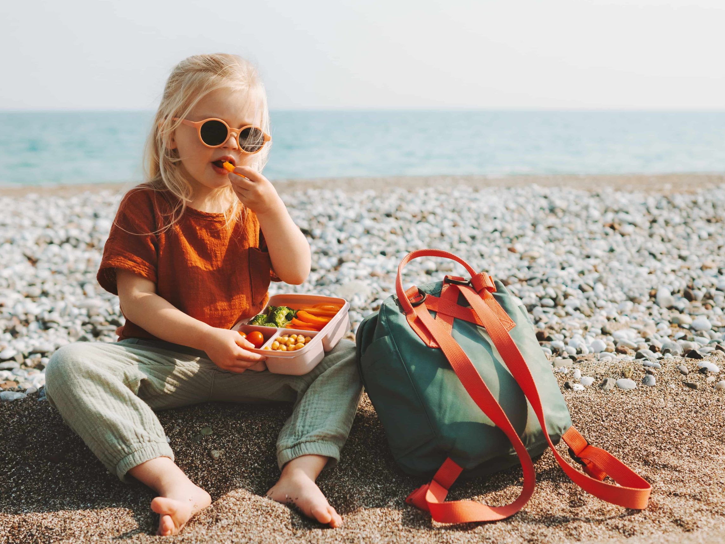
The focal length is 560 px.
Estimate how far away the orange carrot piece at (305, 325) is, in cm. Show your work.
Opposite edges: (290, 321), (322, 328)
True size: about 15.9 cm
Size in the image = sqrt((322 - 290)^2 + (328 - 321)^2) = 33 px
Distance = focal length * true size / size in the image = 560 * 15.9 / 33 = 269.8 cm
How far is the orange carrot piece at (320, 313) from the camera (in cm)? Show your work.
Opposite edges: (302, 309), (336, 313)
True size: about 17.4 cm
Size in the image = sqrt((336 - 302)^2 + (313 - 309)^2) = 34 px
Distance = focal length * true size / size in the image = 560 * 17.4 / 34 = 286.6 cm
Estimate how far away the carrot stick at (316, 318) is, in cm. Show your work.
Opposite edges: (296, 313), (329, 321)
True size: about 16.6 cm
Size in the image = sqrt((329 - 296)^2 + (321 - 313)^2) = 34 px
Distance = focal length * true size / size in the image = 560 * 16.6 / 34 = 273.4 cm
